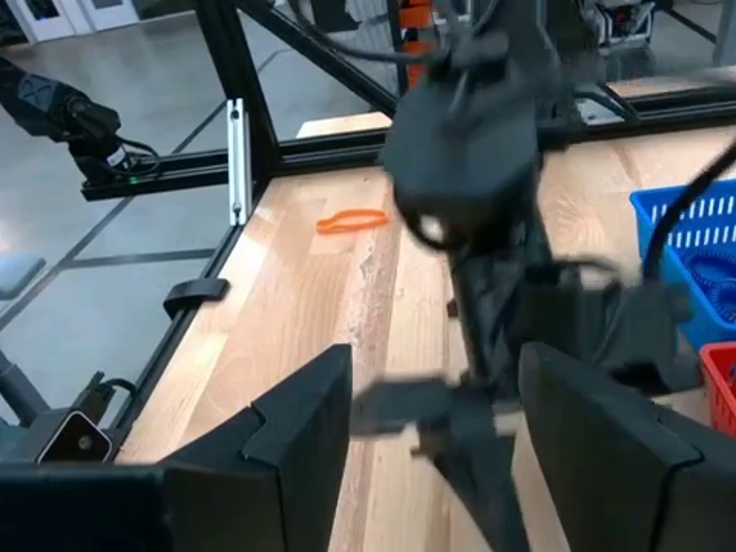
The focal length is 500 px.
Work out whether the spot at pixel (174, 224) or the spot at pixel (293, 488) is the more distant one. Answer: The spot at pixel (174, 224)
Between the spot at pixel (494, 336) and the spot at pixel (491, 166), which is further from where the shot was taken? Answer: The spot at pixel (494, 336)
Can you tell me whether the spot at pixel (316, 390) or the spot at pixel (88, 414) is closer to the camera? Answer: The spot at pixel (316, 390)
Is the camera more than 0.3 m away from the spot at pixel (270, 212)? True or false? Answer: True
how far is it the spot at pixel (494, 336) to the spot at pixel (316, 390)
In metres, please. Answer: 0.171 m
